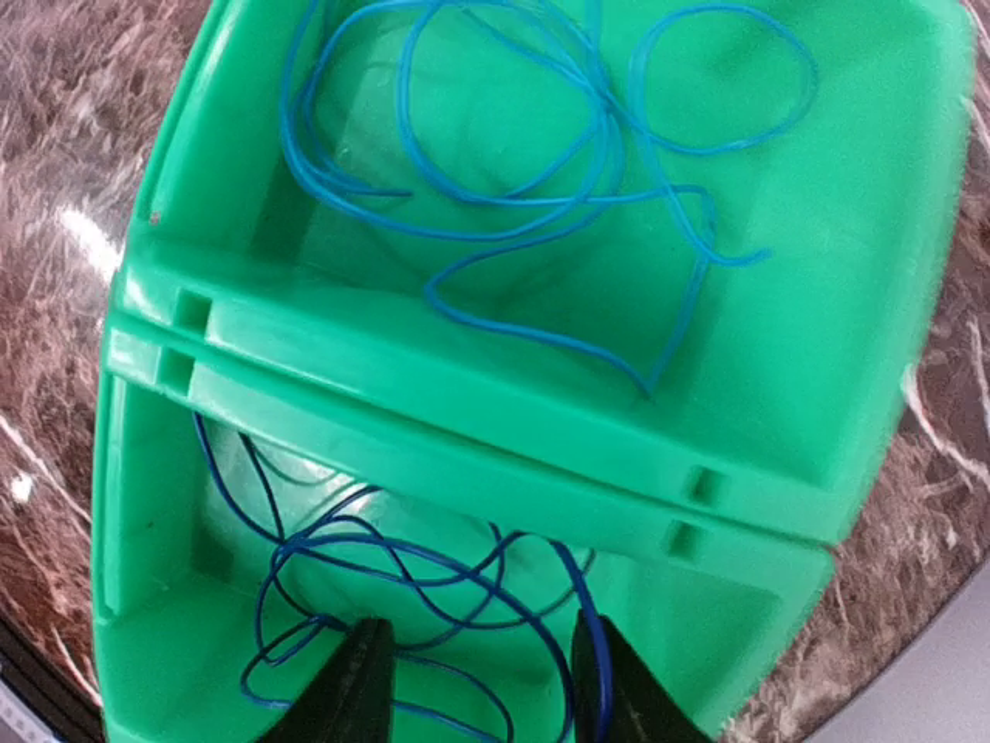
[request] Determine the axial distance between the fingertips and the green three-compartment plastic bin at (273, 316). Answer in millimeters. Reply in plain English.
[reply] The forward offset of the green three-compartment plastic bin at (273, 316) from the gripper's fingertips along the approach axis is 10 millimeters.
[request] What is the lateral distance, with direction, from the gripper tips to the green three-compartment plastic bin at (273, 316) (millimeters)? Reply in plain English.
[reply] Taken left-right from the claw, the green three-compartment plastic bin at (273, 316) is located 32 millimeters left.
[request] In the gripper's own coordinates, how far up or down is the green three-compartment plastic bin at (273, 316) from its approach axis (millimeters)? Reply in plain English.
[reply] In tool coordinates, the vertical delta from the gripper's pointing axis to the green three-compartment plastic bin at (273, 316) is 62 millimeters up.
